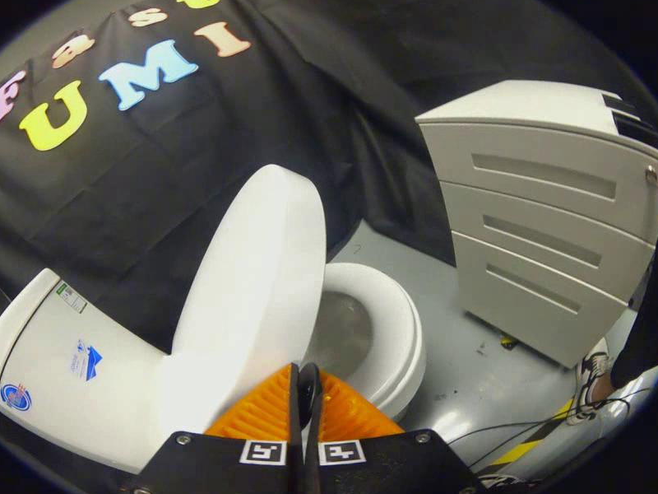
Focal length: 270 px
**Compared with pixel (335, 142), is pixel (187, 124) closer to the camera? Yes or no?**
yes

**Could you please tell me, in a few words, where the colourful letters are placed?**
On the black cloth

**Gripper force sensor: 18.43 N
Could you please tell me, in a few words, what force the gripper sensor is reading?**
18.43 N

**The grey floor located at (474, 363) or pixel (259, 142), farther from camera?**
Pixel (259, 142) is more distant.

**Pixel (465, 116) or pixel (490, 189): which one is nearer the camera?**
Pixel (465, 116).

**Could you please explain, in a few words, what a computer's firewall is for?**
Blocking unwanted network traffic

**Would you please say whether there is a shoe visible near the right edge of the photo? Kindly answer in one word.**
Yes

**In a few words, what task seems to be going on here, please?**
Handling a toilet's lid or seat

